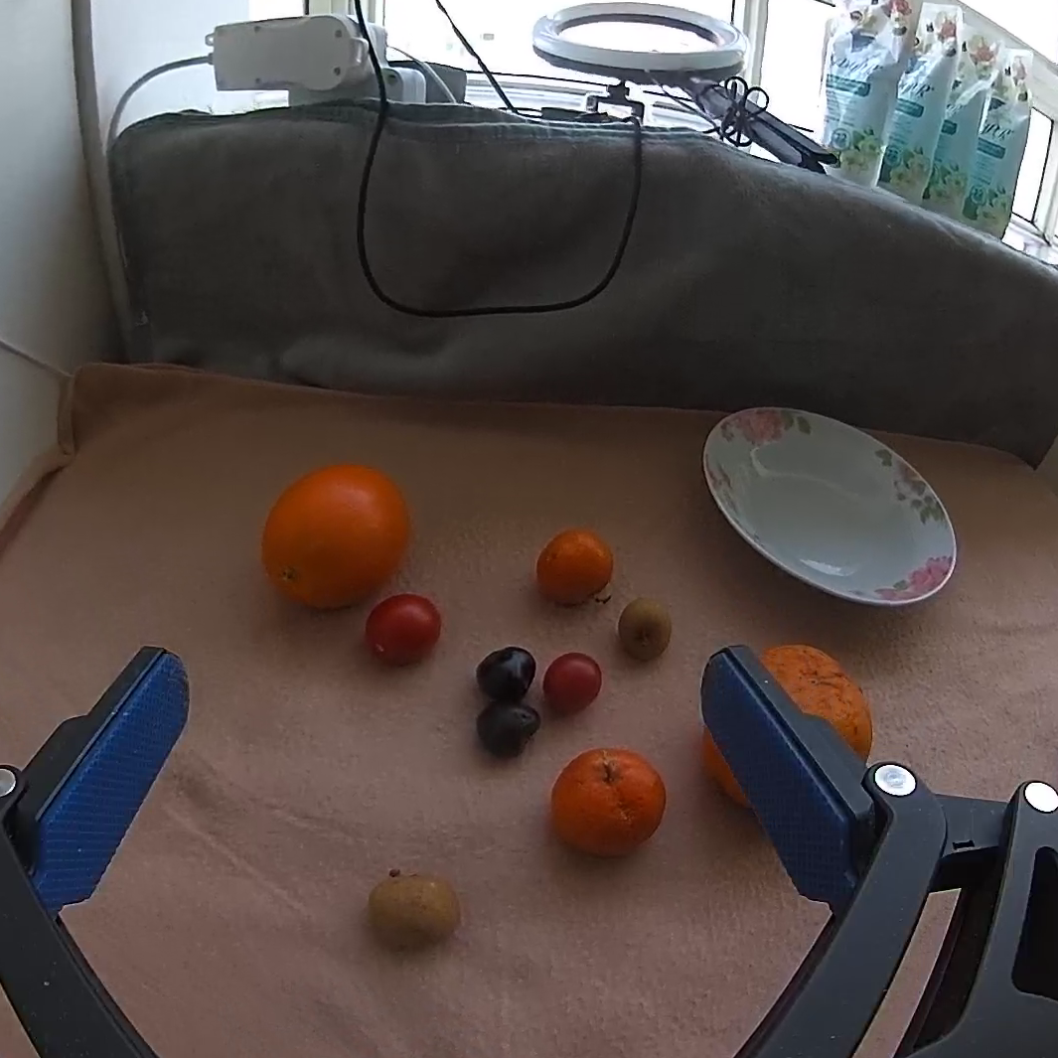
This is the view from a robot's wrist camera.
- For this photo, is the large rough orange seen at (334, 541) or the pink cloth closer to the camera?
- It looks like the pink cloth is nearer.
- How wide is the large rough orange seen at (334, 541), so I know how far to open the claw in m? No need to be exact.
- 0.07 m wide.
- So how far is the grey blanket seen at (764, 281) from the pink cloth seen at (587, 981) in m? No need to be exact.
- Best guess: 0.37 m.
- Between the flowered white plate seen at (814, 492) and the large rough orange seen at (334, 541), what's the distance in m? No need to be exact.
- It comes to 0.31 m.
